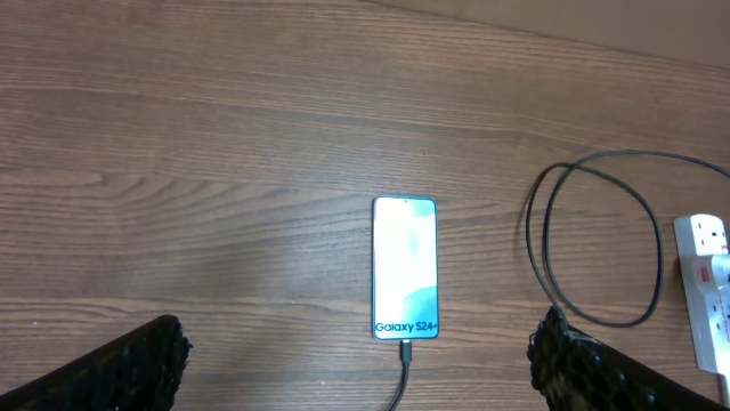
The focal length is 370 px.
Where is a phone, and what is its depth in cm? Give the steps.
Position in the image: (404, 216)
Edges: (405, 198), (405, 338)
Apparent size = 338 - 198 = 140 px
Physical size ≈ 15.5 cm
Distance = focal length * physical size / apparent size = 370 * 15.5 / 140 = 41.0 cm
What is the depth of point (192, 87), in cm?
40.8
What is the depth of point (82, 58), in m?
0.388
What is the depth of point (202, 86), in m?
0.411
